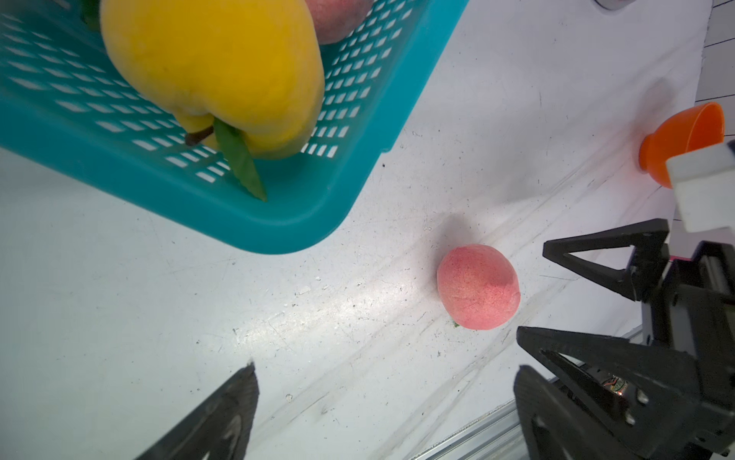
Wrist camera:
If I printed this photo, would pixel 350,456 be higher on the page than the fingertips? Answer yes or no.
No
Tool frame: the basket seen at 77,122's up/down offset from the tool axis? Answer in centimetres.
8.0 centimetres up
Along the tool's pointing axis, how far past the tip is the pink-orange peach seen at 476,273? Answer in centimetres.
12.1 centimetres
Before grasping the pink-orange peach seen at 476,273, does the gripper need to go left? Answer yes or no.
No
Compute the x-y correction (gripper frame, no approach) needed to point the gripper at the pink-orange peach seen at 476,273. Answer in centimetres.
8.3 centimetres to the right, 4.3 centimetres down
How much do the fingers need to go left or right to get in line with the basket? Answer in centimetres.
9.4 centimetres to the left
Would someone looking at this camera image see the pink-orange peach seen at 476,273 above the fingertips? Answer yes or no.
Yes
